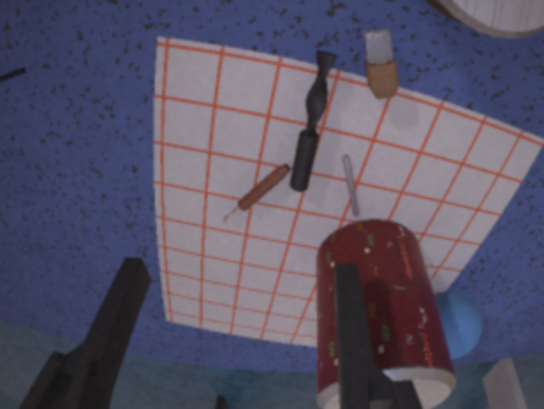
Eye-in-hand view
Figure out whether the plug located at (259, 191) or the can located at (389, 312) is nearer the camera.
The can.
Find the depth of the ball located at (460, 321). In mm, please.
219 mm.
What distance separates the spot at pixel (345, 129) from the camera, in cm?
18.2 cm.
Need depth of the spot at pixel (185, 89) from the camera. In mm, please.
176 mm.
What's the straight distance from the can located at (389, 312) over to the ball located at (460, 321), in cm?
10.5 cm.
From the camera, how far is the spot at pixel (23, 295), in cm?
34.3 cm.
